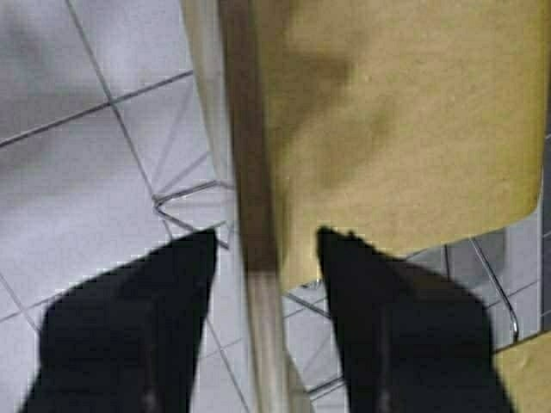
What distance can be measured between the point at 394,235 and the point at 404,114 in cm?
15.4

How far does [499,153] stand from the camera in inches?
26.24

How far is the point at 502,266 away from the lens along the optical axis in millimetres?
1282

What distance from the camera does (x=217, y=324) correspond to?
3.665 ft

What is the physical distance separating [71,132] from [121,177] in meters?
0.107

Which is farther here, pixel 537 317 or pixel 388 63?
pixel 537 317

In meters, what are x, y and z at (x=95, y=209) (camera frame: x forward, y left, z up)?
(0.946, 0.296, 0.019)

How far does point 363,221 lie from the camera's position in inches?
26.40

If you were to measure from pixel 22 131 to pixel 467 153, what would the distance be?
634mm

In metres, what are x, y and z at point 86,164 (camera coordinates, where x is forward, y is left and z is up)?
(0.910, 0.298, 0.090)

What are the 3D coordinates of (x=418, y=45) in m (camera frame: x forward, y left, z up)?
(0.581, -0.147, 0.179)

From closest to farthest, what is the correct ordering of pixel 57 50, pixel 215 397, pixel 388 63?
pixel 388 63, pixel 57 50, pixel 215 397

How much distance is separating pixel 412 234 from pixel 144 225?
488 mm

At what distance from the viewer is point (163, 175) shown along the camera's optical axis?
0.961 meters

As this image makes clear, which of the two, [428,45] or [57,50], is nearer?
[428,45]

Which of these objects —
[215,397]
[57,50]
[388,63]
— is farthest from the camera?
[215,397]

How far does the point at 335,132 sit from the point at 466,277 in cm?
77.5

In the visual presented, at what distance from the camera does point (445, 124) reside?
0.630 meters

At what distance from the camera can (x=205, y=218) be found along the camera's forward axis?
1.006m

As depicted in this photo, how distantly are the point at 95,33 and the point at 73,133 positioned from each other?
156mm

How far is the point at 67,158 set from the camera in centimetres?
89.7

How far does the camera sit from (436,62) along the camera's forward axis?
594 millimetres

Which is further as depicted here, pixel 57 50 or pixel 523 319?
pixel 523 319
